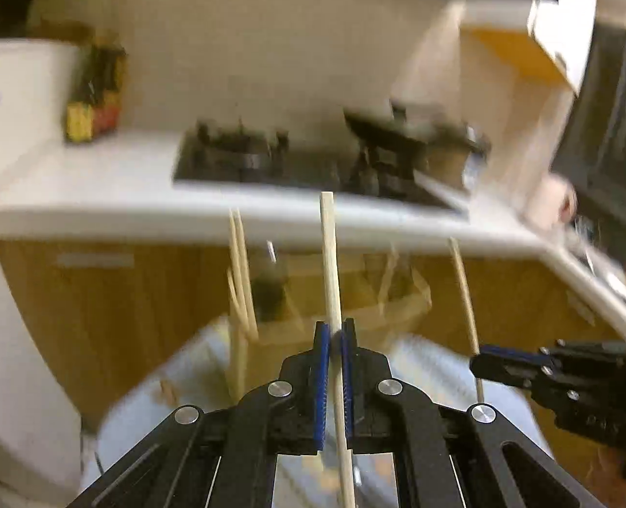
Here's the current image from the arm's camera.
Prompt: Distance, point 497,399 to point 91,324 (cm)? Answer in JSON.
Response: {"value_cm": 70.9}

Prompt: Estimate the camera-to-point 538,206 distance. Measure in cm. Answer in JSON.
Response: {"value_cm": 92.0}

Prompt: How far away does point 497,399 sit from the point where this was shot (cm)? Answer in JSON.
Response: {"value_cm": 35.4}

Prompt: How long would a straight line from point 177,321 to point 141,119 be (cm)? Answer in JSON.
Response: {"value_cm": 66.2}

